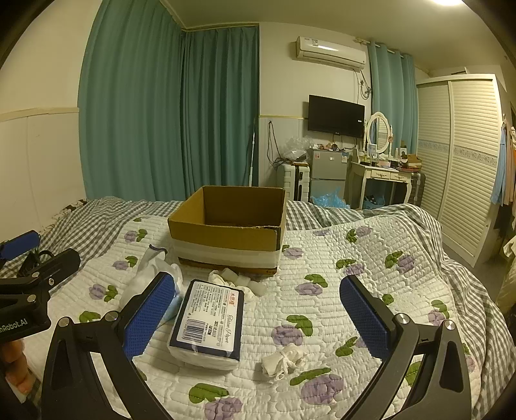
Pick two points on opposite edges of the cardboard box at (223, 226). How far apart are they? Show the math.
Actual size: about 19.8 cm
Edge pixels: (168, 222), (284, 232)
Apparent size = sqrt((284 - 168)^2 + (232 - 222)^2) = 116 px
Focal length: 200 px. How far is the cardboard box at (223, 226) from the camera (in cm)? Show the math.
Depth = focal length * actual size / apparent size = 200 * 19.8 / 116 = 34.1 cm
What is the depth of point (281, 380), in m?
0.174
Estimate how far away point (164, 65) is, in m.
1.283
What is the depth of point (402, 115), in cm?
173.0
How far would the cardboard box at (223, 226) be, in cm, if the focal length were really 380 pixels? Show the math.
Depth = focal length * actual size / apparent size = 380 * 19.8 / 116 = 64.9 cm
